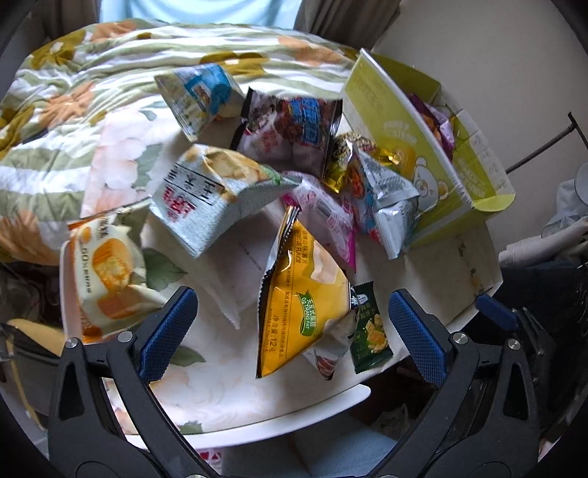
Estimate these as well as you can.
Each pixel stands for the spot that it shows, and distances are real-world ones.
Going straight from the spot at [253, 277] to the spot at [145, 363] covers 13.7cm.
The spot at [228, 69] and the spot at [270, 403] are 81.6cm apart.
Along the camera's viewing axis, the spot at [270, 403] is 16.8cm out.
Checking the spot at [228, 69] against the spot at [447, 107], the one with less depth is the spot at [447, 107].
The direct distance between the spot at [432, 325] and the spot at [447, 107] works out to 51.7cm.
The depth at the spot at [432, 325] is 7.4cm.
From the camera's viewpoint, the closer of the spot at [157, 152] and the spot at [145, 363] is the spot at [145, 363].
